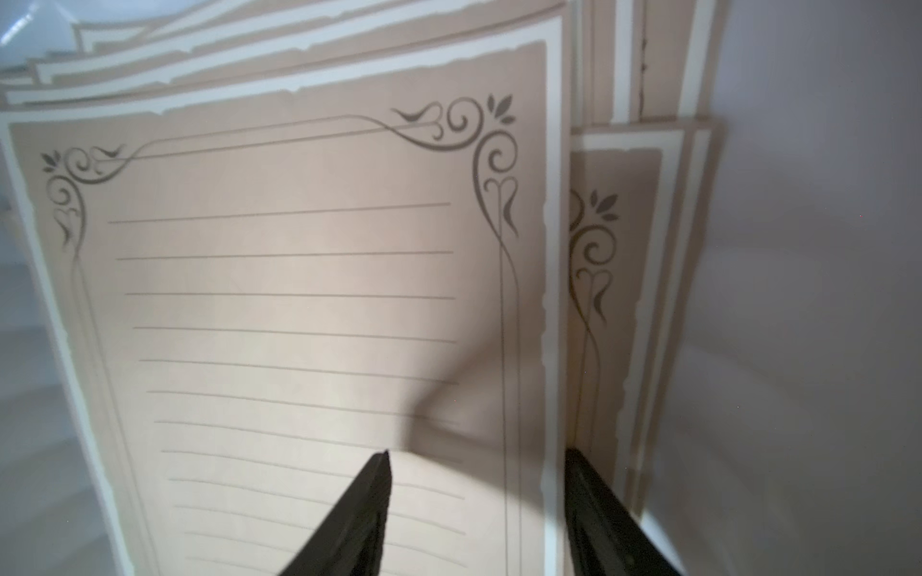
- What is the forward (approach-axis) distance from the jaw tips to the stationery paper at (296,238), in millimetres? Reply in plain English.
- Along the tool axis, the stationery paper at (296,238) sits beyond the tool tip by 27mm.
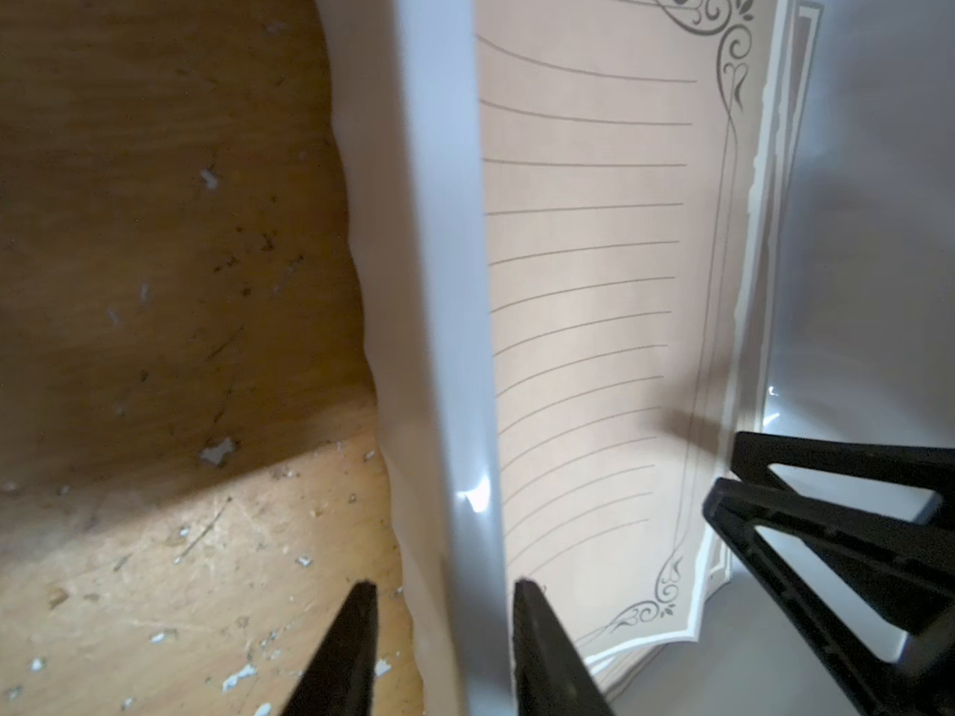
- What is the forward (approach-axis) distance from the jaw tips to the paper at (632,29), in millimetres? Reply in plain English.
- Along the tool axis, the paper at (632,29) sits beyond the tool tip by 86mm.
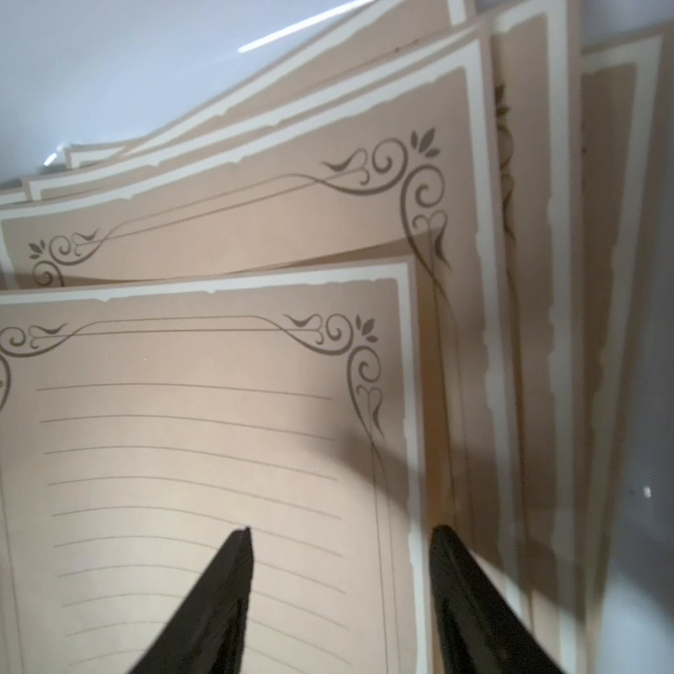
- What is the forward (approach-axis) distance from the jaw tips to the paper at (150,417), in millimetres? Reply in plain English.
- Along the tool axis, the paper at (150,417) sits beyond the tool tip by 46mm.
